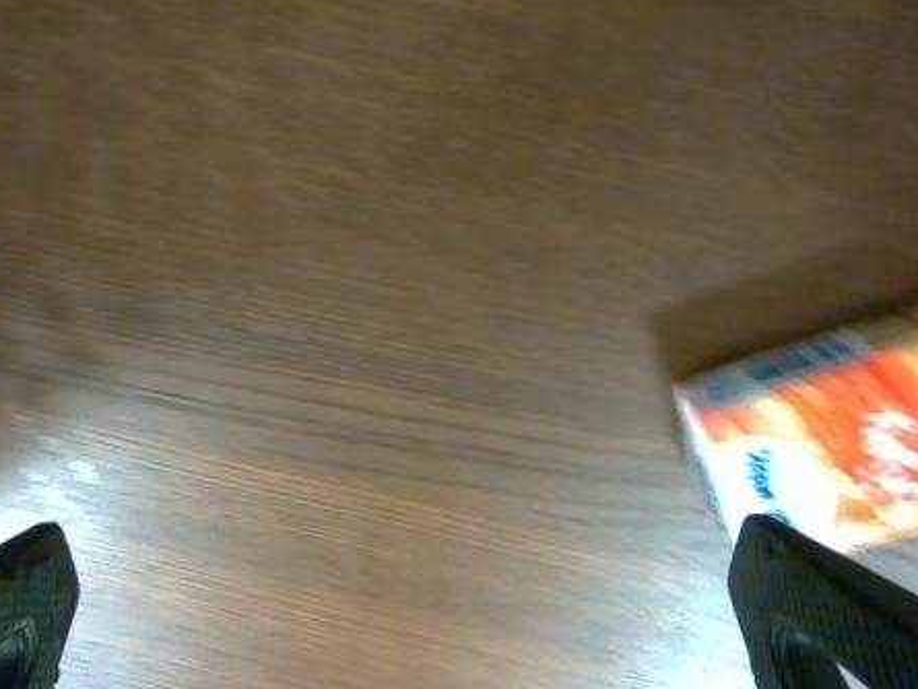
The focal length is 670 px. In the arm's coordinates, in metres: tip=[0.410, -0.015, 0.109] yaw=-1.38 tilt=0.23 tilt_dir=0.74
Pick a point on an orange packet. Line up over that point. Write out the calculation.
Orange packet: pixel (853, 430)
Where the gripper would land: (451, 332)
Error right in the image ≈ 0.107 m
Error up in the image ≈ -0.015 m
Image right, in the arm's axes = (cos(yaw), sin(yaw)) = (cos(-1.38), sin(-1.38)) = (0.190, -0.982)
Image up, in the arm's axes = (-sin(yaw), cos(yaw)) = (0.982, 0.190)
Move = error right × image right + error up × image up = 0.107 × (0.190, -0.982) + (-0.015) × (0.982, 0.190) = (0.006, -0.108) m
Target = tip + move = (0.410, -0.015) + (0.006, -0.108) = (0.416, -0.123) m
Length of the move = √(0.006² + (-0.108)²) = 0.108 m
Lined up before the move (within 0.02 m)? 0.108 ≥ 0.02, so no
